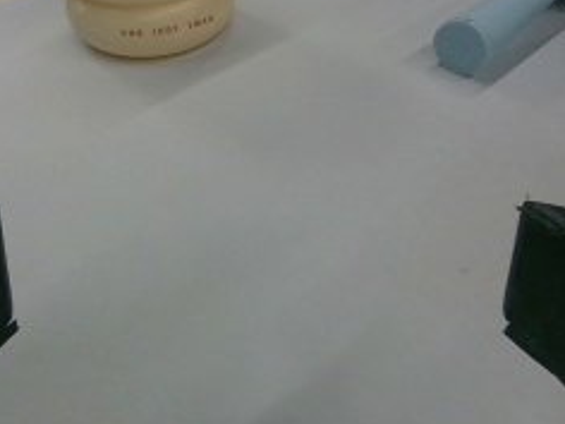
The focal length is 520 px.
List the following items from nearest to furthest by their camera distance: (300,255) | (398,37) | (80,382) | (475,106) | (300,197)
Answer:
1. (80,382)
2. (300,255)
3. (300,197)
4. (475,106)
5. (398,37)

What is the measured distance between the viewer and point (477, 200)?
0.227 meters

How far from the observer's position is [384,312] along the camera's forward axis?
0.611 feet

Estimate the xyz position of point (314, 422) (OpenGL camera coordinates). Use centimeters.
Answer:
(0.9, -6.1, -15.7)

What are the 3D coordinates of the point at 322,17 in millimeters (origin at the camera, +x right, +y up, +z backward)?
(25, 126, -336)

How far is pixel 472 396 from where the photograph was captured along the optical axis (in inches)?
6.61

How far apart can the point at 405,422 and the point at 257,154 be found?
0.420ft

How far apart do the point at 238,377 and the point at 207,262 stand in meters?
0.047

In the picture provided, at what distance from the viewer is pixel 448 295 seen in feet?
0.632

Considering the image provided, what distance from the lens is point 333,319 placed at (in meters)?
0.182

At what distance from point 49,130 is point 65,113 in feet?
0.051

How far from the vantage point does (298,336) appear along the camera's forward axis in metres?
0.177

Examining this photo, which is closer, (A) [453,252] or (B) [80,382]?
(B) [80,382]

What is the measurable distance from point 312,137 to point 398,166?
0.136 feet

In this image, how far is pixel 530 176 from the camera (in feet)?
0.783

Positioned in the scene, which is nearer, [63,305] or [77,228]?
[63,305]

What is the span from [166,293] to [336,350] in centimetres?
6.2

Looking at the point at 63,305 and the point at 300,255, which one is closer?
the point at 63,305

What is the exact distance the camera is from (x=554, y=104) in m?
0.277

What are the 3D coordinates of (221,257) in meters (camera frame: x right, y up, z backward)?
(-0.024, -0.017, -0.198)

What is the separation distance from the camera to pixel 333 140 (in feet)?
0.820

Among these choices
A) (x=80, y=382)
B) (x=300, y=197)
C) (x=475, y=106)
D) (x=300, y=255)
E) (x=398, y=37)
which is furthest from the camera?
(x=398, y=37)

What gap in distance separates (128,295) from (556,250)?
0.471 feet
